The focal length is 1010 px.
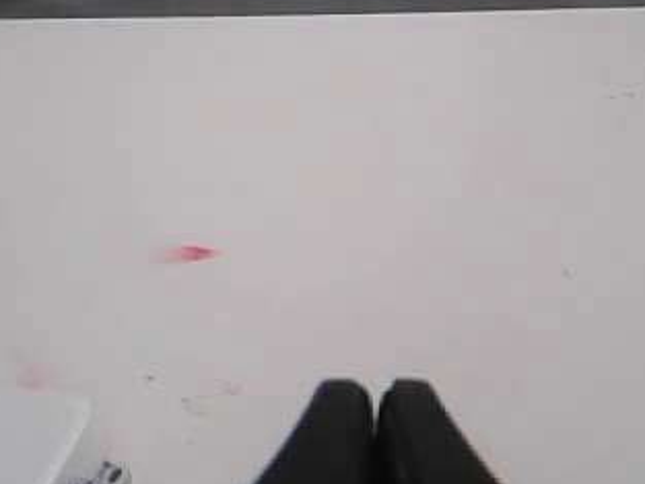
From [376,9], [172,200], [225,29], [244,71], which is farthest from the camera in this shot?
[376,9]

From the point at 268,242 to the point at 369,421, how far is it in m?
0.372

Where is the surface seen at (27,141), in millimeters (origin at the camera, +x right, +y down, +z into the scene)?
(-169, -58, 592)

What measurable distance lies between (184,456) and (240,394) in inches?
1.35

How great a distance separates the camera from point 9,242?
0.504m

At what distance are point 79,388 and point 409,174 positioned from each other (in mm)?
196

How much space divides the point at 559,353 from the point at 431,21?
1.105ft

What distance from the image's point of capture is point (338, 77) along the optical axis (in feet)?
2.017

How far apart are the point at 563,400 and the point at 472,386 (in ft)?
0.110

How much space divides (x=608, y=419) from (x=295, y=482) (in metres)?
0.289

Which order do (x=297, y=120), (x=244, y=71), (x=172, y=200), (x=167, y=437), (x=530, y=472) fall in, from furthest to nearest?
1. (x=244, y=71)
2. (x=297, y=120)
3. (x=172, y=200)
4. (x=167, y=437)
5. (x=530, y=472)

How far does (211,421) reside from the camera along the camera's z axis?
38.2 centimetres

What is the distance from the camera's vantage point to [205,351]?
1.364 ft

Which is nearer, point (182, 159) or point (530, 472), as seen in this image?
point (530, 472)

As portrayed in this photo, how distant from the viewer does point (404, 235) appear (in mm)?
466

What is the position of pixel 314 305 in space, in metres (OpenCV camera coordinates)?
(-0.003, 0.027, 0.432)

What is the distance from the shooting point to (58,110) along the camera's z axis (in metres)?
0.621

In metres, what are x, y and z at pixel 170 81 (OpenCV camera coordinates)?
(-0.095, -0.101, 0.639)

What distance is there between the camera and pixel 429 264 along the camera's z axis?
17.51 inches

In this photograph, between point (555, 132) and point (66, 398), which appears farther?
point (555, 132)

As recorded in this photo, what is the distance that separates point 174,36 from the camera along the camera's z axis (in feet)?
2.292

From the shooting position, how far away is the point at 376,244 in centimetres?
46.3

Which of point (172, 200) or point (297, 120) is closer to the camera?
point (172, 200)
